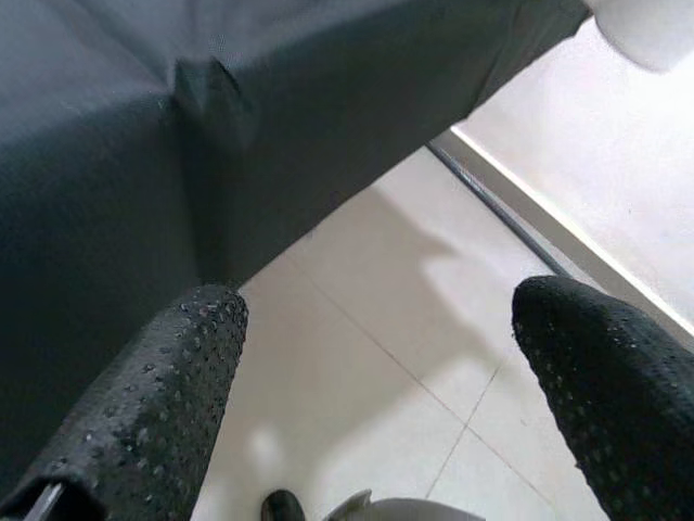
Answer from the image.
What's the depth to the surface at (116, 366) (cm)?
6.6
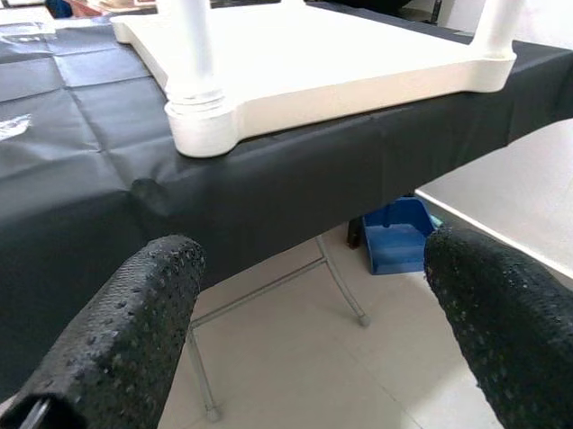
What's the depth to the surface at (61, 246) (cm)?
27.1
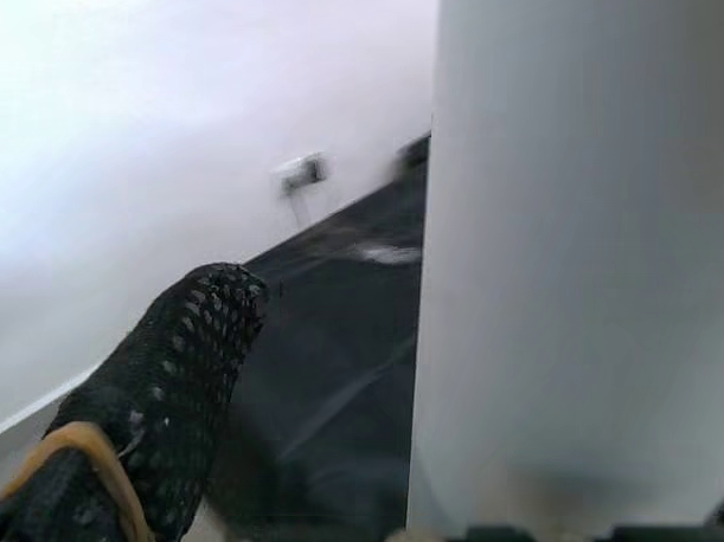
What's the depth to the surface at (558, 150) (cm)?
4.3
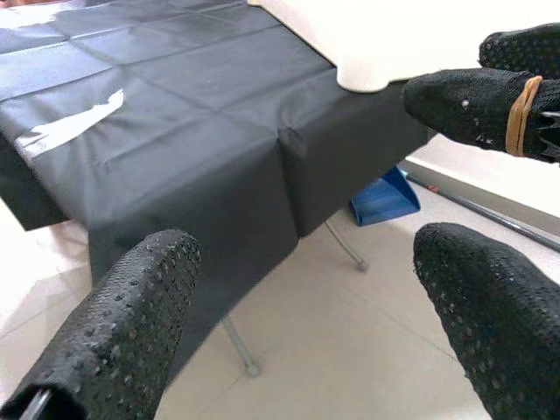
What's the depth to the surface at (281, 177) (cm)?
32.5
